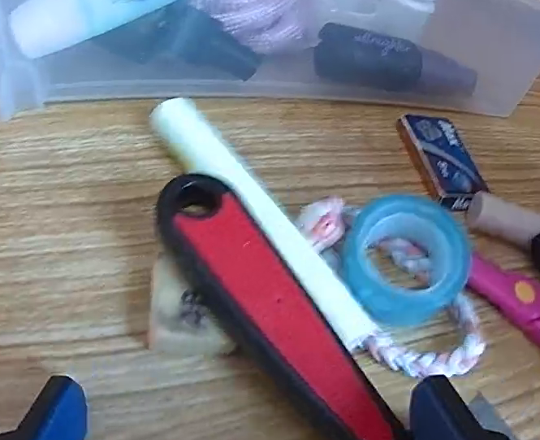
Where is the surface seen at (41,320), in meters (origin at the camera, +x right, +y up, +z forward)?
(-0.065, -0.028, 0.129)

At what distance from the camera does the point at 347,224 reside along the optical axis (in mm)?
159

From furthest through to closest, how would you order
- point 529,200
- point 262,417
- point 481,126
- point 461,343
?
1. point 481,126
2. point 529,200
3. point 461,343
4. point 262,417

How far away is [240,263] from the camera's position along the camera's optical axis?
127mm

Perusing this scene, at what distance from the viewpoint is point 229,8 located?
0.167 meters

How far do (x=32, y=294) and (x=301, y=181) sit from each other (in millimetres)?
102

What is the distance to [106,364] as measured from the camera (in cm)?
12.6

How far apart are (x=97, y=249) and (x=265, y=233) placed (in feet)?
0.176

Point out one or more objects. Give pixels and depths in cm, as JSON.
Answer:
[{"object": "red-and-black comb", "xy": [289, 313], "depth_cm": 12.3}]

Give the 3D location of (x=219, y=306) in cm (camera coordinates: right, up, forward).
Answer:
(-1.2, -2.1, 12.2)

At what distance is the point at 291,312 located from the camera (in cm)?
12.3

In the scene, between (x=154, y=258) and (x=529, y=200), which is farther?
(x=529, y=200)

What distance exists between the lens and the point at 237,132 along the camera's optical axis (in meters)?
0.194

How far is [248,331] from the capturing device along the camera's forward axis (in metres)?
0.118

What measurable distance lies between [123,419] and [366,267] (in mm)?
81

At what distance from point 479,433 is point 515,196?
156 mm

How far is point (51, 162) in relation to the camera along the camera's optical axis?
0.166m

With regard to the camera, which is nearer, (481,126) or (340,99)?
(340,99)
